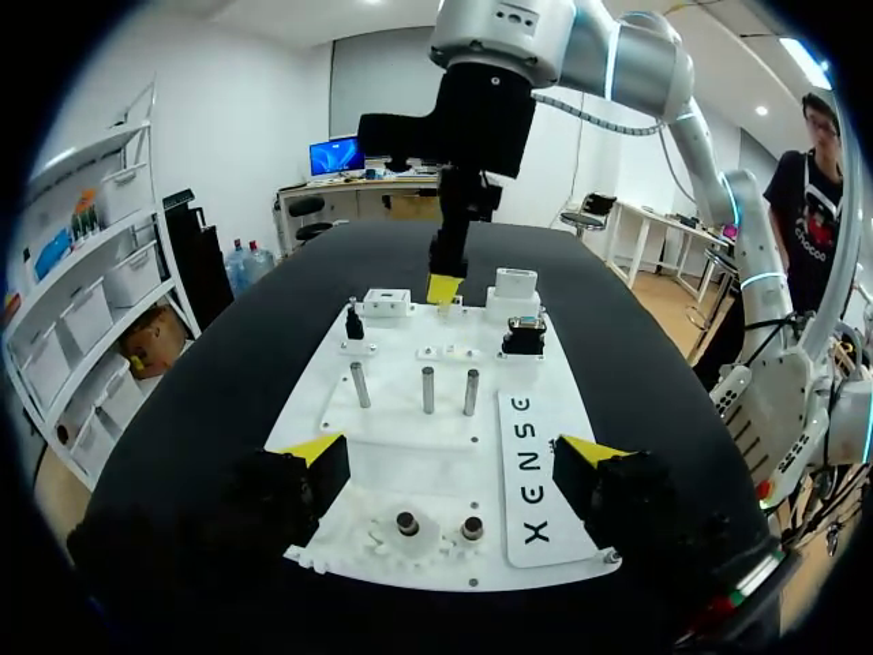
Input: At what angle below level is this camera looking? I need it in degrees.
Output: 33°.
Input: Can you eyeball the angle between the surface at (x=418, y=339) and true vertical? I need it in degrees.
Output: 89°.
